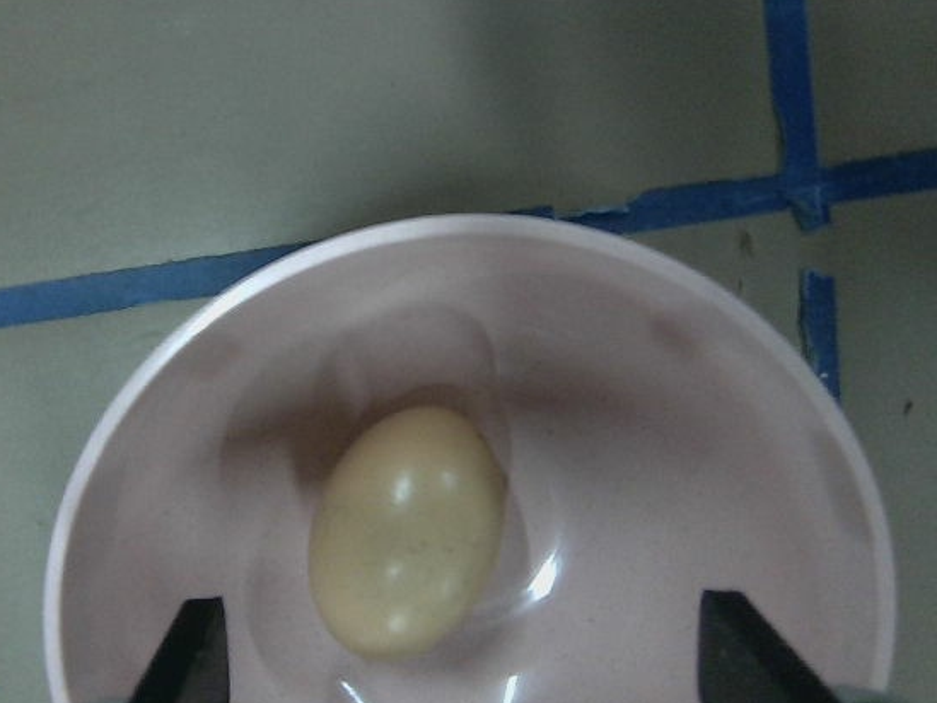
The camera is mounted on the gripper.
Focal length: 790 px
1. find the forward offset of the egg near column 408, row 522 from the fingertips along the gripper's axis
1.7 centimeters
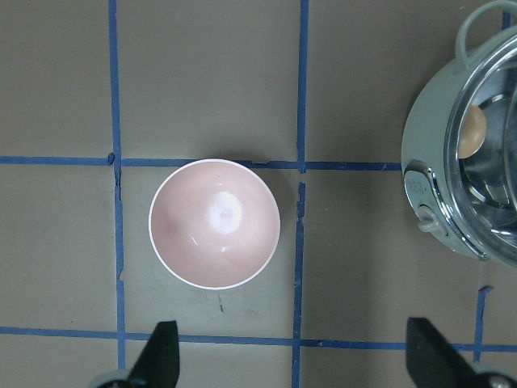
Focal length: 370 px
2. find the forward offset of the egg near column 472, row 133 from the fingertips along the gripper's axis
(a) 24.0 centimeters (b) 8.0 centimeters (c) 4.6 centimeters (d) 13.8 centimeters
(a)
